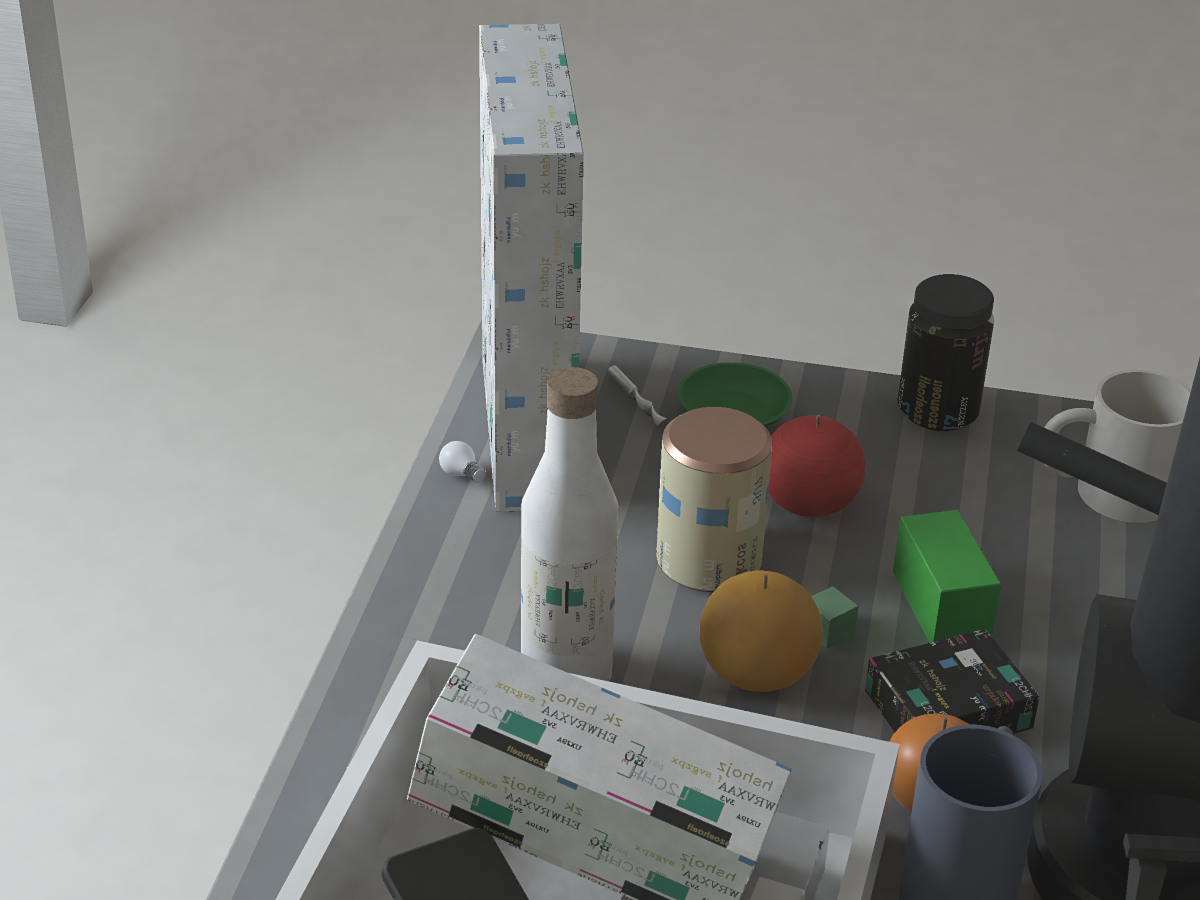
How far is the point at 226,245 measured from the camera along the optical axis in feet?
9.979

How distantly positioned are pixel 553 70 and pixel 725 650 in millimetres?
419

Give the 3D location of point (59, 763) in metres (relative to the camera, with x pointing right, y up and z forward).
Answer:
(-0.560, -0.325, 2.198)

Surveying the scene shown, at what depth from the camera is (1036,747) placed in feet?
4.426

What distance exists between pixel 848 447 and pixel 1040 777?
383 millimetres

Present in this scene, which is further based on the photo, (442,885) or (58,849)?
(58,849)

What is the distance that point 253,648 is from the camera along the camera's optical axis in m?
2.349

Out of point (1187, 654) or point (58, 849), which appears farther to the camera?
point (58, 849)

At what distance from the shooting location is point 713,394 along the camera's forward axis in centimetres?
165.1

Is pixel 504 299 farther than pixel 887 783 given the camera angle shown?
Yes

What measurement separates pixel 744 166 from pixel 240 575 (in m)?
1.191

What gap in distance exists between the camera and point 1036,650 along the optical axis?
142.4cm

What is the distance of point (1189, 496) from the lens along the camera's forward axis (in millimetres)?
1043

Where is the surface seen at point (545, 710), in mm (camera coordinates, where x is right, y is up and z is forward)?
(-30, -142, 1157)

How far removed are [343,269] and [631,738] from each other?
192.5 centimetres

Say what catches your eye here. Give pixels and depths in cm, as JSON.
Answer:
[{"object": "box", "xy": [527, 241], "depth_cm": 139.9}]

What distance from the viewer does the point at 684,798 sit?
44.65 inches

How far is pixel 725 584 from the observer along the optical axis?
137.0 centimetres
